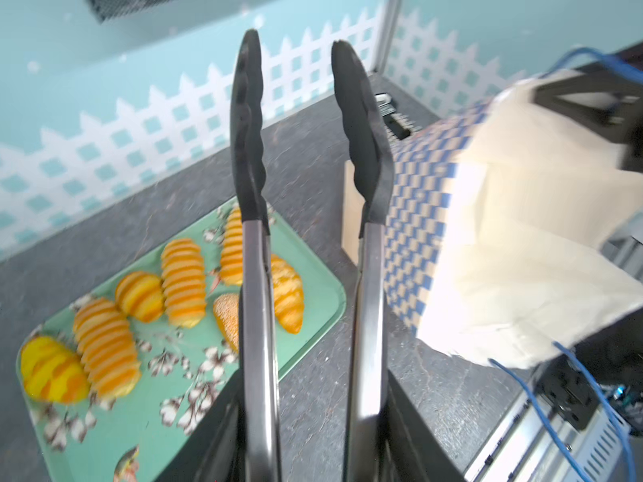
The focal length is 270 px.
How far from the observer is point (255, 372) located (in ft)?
0.234

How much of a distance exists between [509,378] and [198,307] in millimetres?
506

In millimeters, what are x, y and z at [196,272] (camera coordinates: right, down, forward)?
(-212, 49, 450)

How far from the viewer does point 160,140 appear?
55.6 cm

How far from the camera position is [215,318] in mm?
448

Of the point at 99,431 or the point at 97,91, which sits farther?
the point at 97,91

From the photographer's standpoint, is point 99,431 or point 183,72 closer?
point 99,431

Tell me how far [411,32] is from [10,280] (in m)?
1.019

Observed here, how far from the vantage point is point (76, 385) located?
0.366 meters

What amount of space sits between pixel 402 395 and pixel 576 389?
0.544 m

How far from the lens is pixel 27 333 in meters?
0.420

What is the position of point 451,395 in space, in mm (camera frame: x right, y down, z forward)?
(200, 222, 429)

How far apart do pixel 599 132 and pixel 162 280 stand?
568mm

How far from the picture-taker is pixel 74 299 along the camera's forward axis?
0.448 m

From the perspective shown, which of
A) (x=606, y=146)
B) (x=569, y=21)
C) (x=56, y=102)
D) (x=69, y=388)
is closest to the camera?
(x=606, y=146)

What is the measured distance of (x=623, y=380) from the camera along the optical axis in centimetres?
39.6

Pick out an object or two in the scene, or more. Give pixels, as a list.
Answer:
- paper bag [526,250]

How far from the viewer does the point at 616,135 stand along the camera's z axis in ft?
0.777
